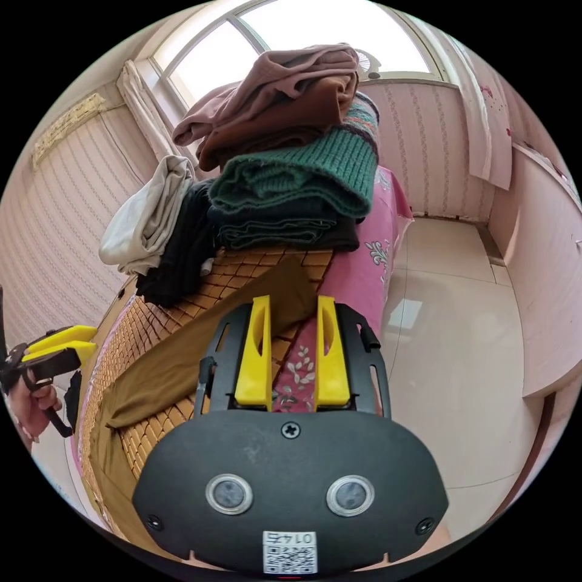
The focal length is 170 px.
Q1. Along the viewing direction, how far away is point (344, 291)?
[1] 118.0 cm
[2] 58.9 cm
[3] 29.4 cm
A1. [3]

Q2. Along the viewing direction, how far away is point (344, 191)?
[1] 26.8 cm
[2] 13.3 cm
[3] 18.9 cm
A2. [1]

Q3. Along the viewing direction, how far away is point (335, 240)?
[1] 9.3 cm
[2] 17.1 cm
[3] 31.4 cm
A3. [3]

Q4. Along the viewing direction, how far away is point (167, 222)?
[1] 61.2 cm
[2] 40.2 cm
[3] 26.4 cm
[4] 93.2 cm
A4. [2]

